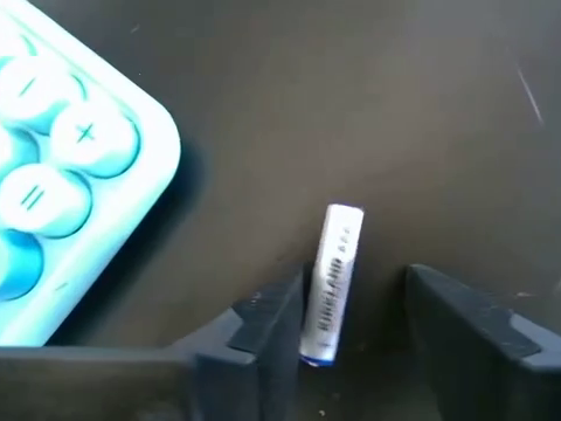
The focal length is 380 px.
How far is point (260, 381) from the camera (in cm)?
6.2
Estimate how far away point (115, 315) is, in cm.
10.2
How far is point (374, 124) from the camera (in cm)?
10.1
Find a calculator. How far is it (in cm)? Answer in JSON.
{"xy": [28, 176], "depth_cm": 8.9}
